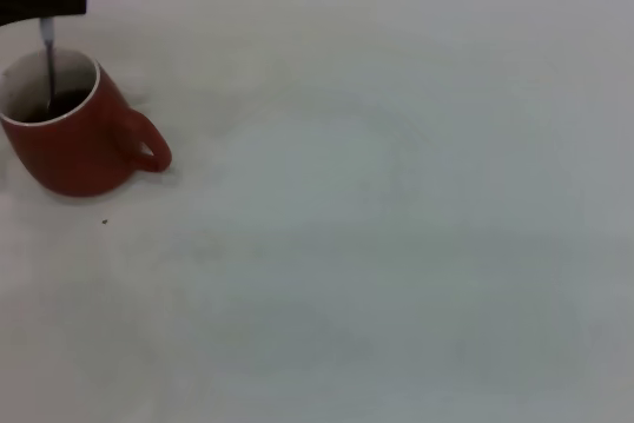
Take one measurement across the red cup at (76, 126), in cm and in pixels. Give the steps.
Actual span ≈ 9.7 cm
Opposite edges: (28, 170), (118, 90)
Span in pixels = √((118 − 28)² + (170 − 90)²) = 120 px
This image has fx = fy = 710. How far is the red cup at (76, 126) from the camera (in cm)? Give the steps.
Distance from the camera = focal length × actual span ÷ span in pixels = 710 × 9.7 ÷ 120 = 57.4 cm
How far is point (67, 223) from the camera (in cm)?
57.7
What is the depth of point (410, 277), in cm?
54.4
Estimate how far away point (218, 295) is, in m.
0.542
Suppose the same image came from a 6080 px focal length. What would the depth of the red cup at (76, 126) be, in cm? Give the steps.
Distance from the camera = focal length × actual span ÷ span in pixels = 6080 × 9.7 ÷ 120 = 491.5 cm
